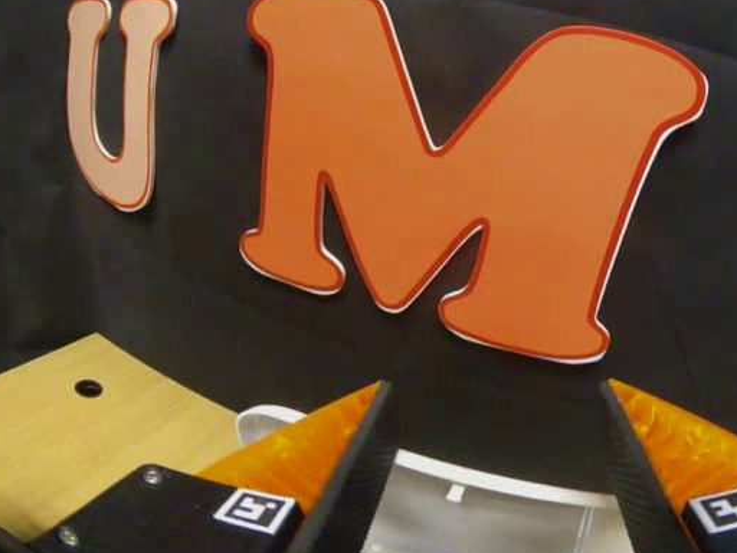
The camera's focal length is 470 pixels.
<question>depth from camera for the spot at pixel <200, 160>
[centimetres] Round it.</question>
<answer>41</answer>
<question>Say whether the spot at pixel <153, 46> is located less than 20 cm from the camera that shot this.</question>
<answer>Nope.</answer>
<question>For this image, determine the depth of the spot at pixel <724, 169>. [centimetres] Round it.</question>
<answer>22</answer>
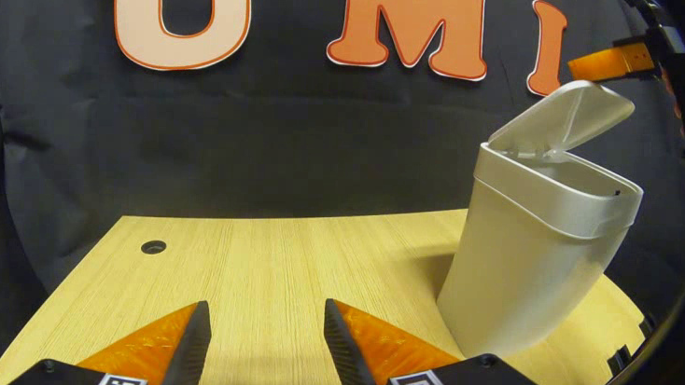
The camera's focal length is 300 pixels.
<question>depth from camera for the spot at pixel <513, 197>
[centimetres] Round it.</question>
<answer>30</answer>
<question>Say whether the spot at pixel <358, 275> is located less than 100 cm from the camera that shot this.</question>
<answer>Yep.</answer>
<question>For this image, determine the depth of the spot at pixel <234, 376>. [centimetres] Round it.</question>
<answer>28</answer>
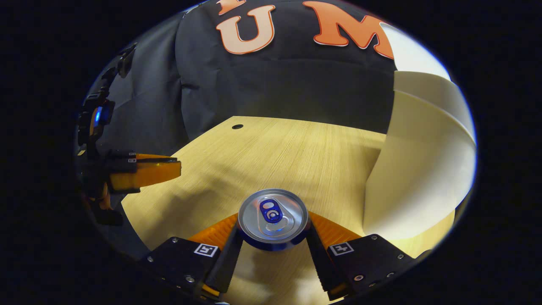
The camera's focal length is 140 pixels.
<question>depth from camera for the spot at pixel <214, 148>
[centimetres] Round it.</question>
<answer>48</answer>
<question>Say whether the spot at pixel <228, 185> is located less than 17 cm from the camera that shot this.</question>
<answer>Nope.</answer>
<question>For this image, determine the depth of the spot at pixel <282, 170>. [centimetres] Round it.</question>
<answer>35</answer>
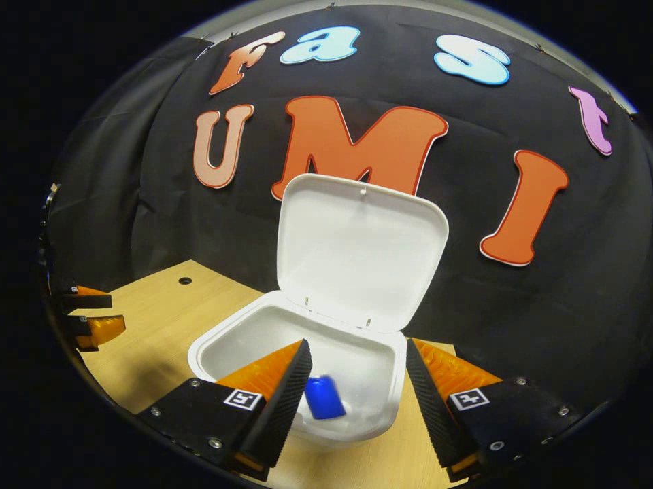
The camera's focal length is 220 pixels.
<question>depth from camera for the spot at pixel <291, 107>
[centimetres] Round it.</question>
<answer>39</answer>
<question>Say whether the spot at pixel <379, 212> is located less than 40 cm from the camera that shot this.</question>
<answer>Yep.</answer>
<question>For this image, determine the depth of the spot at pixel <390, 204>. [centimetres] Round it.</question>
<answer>20</answer>
